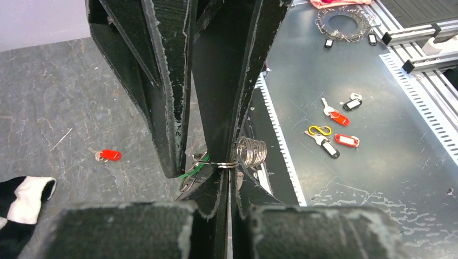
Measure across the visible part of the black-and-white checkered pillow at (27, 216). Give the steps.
Physical size: about 12.6 cm
Endpoints: (27, 176), (27, 242)
Size in pixels = 242 - 176 = 66 px
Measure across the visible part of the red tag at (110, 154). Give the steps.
Physical size: about 4.8 cm
Endpoints: (100, 152), (121, 156)
Size in pixels = sqrt((121 - 100)^2 + (156 - 152)^2) = 21 px
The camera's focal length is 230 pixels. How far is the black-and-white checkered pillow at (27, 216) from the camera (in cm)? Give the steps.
Distance = focal length * physical size / size in pixels = 230 * 12.6 / 66 = 43.9 cm
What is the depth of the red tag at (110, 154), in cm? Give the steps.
Distance = focal length * physical size / size in pixels = 230 * 4.8 / 21 = 52.6 cm
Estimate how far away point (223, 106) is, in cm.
10.8
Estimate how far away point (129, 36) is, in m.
0.086
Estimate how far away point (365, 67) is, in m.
0.630
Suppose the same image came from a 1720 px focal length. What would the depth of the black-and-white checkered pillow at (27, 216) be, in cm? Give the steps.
Distance = focal length * physical size / size in pixels = 1720 * 12.6 / 66 = 328.4 cm
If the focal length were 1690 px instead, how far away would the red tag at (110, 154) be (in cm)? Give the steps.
Distance = focal length * physical size / size in pixels = 1690 * 4.8 / 21 = 386.3 cm
